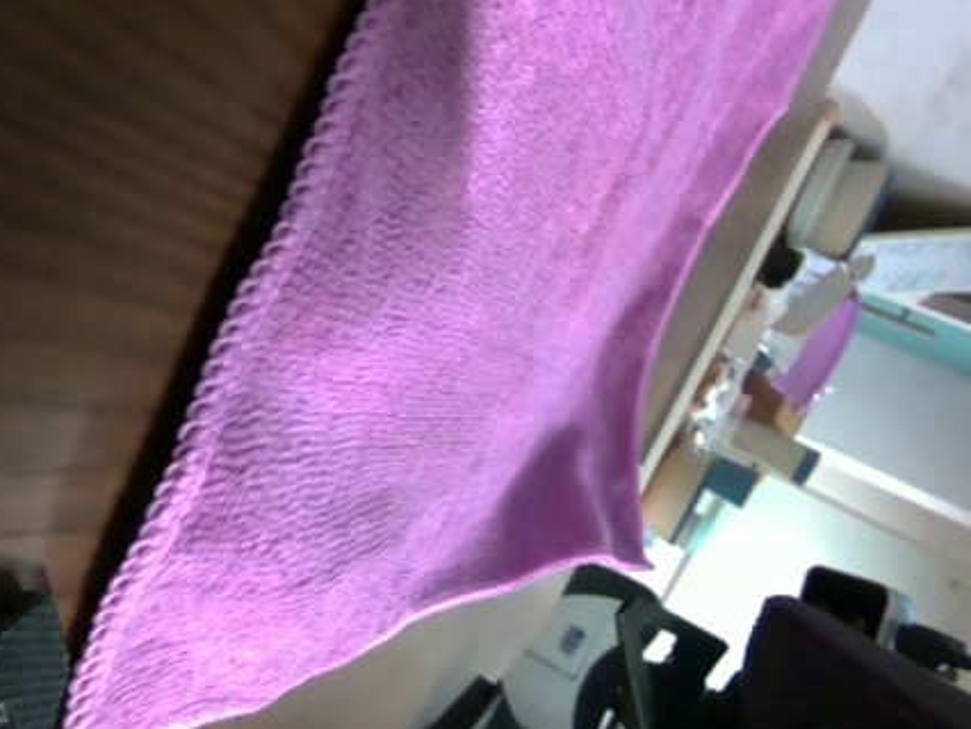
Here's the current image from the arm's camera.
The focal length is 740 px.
Advance the TCP 4.2 cm along its approach direction: would it remain short of the lilac cloth @ (x=400, y=477)? Reply YES or NO.
YES
